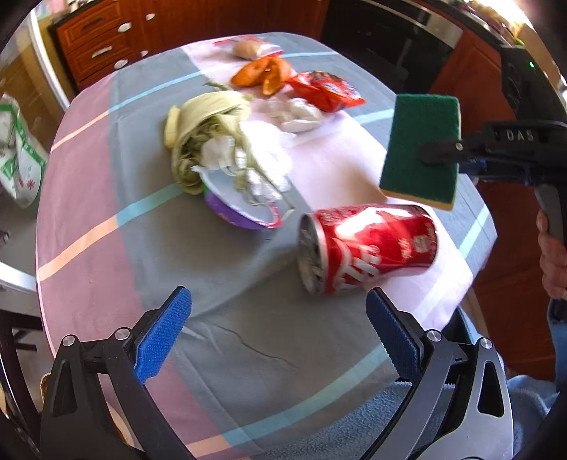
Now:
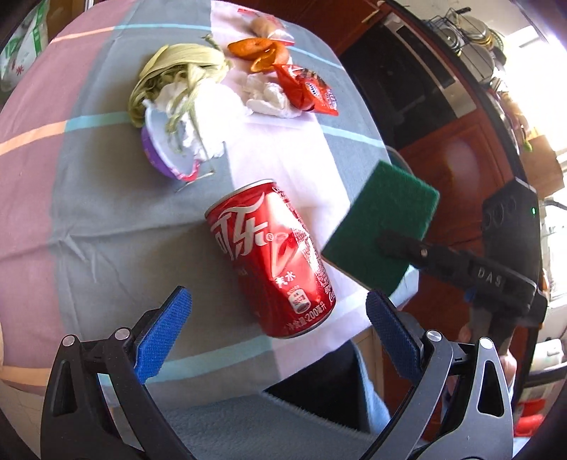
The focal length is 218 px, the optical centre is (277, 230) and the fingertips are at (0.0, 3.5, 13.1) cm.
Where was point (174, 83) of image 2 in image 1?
[213, 139]
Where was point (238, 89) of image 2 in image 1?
[267, 118]
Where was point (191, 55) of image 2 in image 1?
[210, 106]
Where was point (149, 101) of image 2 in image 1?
[198, 166]
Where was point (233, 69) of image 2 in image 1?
[253, 102]
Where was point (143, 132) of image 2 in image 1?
[209, 198]
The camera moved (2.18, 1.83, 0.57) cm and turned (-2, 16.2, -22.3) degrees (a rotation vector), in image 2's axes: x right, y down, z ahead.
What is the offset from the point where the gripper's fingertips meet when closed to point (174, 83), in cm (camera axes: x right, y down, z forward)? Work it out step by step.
Same point in image 1: (213, 139)
Lens distortion: too large to triangulate
Estimated depth ≈ 12.6 cm
Right of the camera ≈ -7.9 cm
Down from the camera ≈ -11.3 cm
From the fingertips = (right, down, depth) − fingertips = (-7.9, -11.3, 12.6) − (0.0, 3.5, 13.1) = (-7.9, -14.8, -0.5) cm
Between the fingers? no
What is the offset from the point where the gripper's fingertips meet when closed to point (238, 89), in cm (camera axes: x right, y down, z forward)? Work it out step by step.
Same point in image 1: (267, 118)
Lens distortion: too large to triangulate
Estimated depth ≈ 20.8 cm
Right of the camera ≈ -4.5 cm
Down from the camera ≈ -16.0 cm
From the fingertips = (right, down, depth) − fingertips = (-4.5, -16.0, 20.8) − (0.0, 3.5, 13.1) = (-4.5, -19.5, 7.7) cm
Between the fingers? no
